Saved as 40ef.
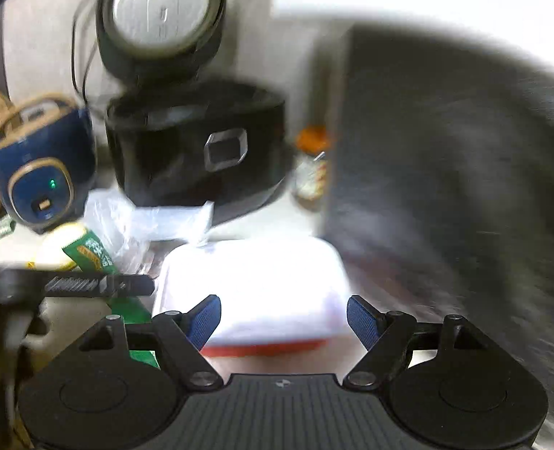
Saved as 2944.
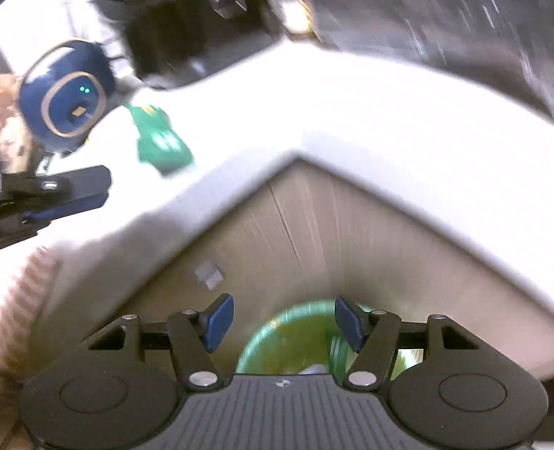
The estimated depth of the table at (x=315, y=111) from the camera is 287 mm.
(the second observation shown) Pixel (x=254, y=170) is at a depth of 270 mm.
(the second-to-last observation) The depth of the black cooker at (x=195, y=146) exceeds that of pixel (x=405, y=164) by 100 mm.
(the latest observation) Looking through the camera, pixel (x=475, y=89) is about 246 mm away.
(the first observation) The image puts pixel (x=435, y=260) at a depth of 186 mm.
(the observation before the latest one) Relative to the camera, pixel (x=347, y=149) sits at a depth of 234 mm.
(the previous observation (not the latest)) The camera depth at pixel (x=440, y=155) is 159 mm.
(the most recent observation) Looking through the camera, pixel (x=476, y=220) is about 176 mm away.
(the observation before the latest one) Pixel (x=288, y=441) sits 37 mm from the camera.
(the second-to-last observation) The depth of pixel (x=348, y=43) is 188 mm.
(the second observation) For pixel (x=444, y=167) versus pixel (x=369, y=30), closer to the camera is pixel (x=444, y=167).
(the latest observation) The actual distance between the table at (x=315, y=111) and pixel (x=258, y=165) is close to 93 mm.
